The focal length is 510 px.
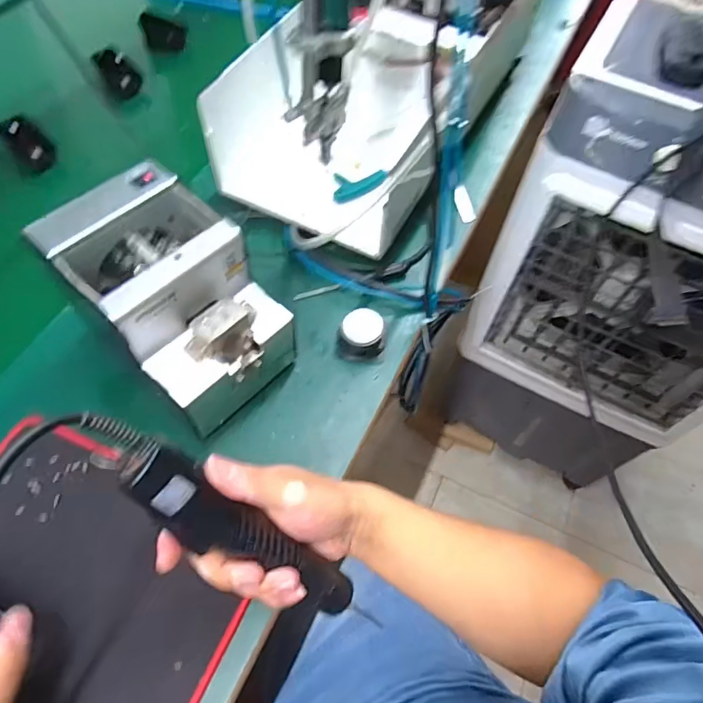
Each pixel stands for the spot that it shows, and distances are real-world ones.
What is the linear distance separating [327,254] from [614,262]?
1.361ft

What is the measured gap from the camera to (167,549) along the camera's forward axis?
32.8 cm

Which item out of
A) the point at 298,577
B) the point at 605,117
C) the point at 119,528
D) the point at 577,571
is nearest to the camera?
the point at 298,577

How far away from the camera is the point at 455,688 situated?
1.573 ft

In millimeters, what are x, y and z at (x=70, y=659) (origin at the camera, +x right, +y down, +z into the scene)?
(-213, 233, 385)

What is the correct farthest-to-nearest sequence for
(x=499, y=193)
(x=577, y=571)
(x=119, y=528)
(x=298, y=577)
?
(x=499, y=193)
(x=119, y=528)
(x=577, y=571)
(x=298, y=577)

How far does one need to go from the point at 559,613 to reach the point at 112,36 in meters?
0.936

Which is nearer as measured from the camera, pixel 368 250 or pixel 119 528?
pixel 119 528

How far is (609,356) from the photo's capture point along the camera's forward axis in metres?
0.843

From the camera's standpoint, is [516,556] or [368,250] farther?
[368,250]

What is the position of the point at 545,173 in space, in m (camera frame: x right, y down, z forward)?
(0.237, -0.216, 0.628)

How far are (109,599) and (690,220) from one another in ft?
2.259

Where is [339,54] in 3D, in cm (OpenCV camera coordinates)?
(-0.9, -22.9, 40.0)

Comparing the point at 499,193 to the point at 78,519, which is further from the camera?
the point at 499,193

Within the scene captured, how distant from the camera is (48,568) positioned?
41.9 cm

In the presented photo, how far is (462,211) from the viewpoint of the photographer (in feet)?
2.119

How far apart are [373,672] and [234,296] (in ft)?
1.287

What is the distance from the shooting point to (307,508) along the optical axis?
0.347m

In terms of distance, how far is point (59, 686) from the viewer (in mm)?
374

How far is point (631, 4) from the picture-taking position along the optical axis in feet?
2.131

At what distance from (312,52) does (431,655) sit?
547 millimetres

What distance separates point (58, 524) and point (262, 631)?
7.79 inches

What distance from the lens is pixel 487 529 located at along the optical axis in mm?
388
